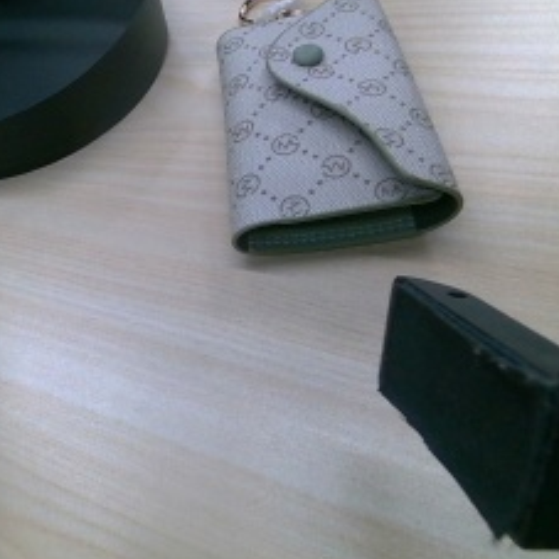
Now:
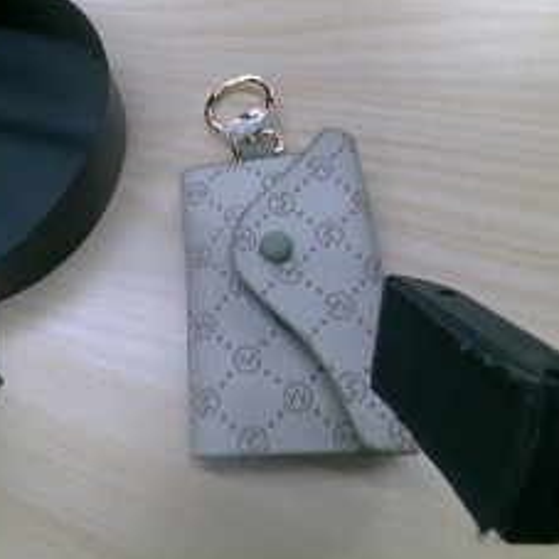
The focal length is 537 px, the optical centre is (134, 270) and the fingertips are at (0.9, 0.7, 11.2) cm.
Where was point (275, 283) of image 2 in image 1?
[309, 79]
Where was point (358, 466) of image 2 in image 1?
[402, 249]
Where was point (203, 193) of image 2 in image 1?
[238, 43]
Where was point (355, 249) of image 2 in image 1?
[383, 53]
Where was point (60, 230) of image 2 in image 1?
[107, 86]
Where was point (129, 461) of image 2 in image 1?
[170, 270]
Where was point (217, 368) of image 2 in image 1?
[257, 157]
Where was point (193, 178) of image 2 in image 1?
[229, 36]
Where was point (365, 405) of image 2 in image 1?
[403, 151]
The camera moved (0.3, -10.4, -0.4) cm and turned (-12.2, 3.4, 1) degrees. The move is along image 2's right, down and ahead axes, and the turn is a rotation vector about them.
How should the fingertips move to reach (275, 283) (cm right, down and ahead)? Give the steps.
Same point in image 1: (309, 79)
Lens distortion: small
Corrected for the turn = (309, 79) rotated by (12.2, -3.4, -1) degrees = (286, -61)
Disparity in y = -61 - 283 = -344 px
Pixels from centre = -61 - 270 = -331 px
Depth = (focal length * move down - pixels from centre * move ahead) / disparity = (537 * (-10.4) - (-331) * (-0.4)) / (-344) = (-5584.8 - 132.4) / (-344) = -5717.2 / (-344) = 16.6 cm
Right of the camera = (x - centre x) * depth / focal length = (275 - 134) * 16.6 / 537 = 4.4 cm
Down from the camera = (y - centre y) * depth / focal length = (283 - 270) * 16.6 / 537 = 0.4 cm
Offset = (right, down, depth) - fingertips = (4.4, 0.4, 16.6) - (0.9, 0.7, 11.2) = (3.5, -0.3, 5.4) cm
Between the fingers? no
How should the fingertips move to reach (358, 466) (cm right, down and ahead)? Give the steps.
Same point in image 1: (402, 249)
Lens distortion: small
Corrected for the turn = (402, 249) rotated by (12.2, -3.4, -1) degrees = (370, 129)
Disparity in y = 129 - 466 = -337 px
Pixels from centre = 129 - 270 = -141 px
Depth = (focal length * move down - pixels from centre * move ahead) / disparity = (537 * (-10.4) - (-141) * (-0.4)) / (-337) = (-5584.8 - 56.4) / (-337) = -5641.2 / (-337) = 16.7 cm
Right of the camera = (x - centre x) * depth / focal length = (358 - 134) * 16.7 / 537 = 7.0 cm
Down from the camera = (y - centre y) * depth / focal length = (466 - 270) * 16.7 / 537 = 6.1 cm
Offset = (right, down, depth) - fingertips = (7.0, 6.1, 16.7) - (0.9, 0.7, 11.2) = (6.1, 5.4, 5.5) cm
Between the fingers? no
